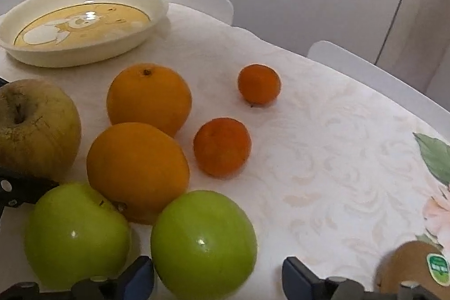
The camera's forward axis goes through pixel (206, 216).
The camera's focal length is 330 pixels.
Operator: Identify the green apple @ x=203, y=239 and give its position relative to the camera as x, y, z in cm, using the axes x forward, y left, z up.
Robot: (14.0, 0.5, -2.3)
